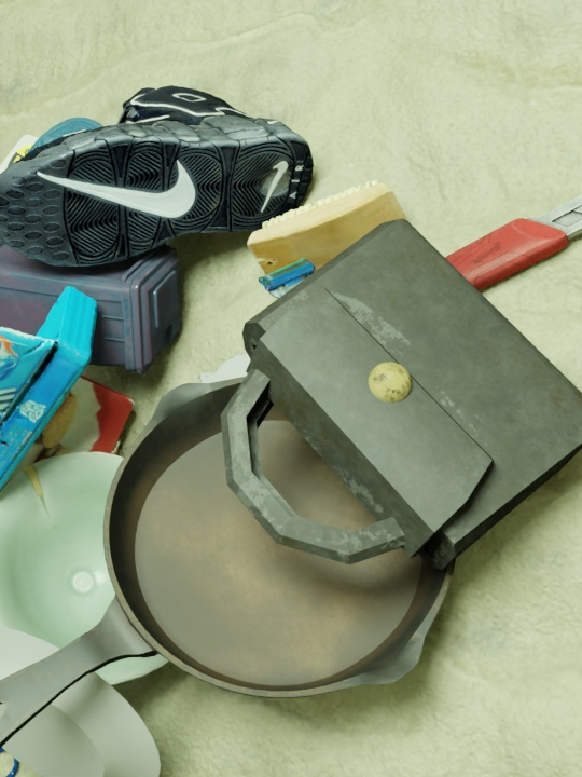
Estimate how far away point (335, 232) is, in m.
0.73
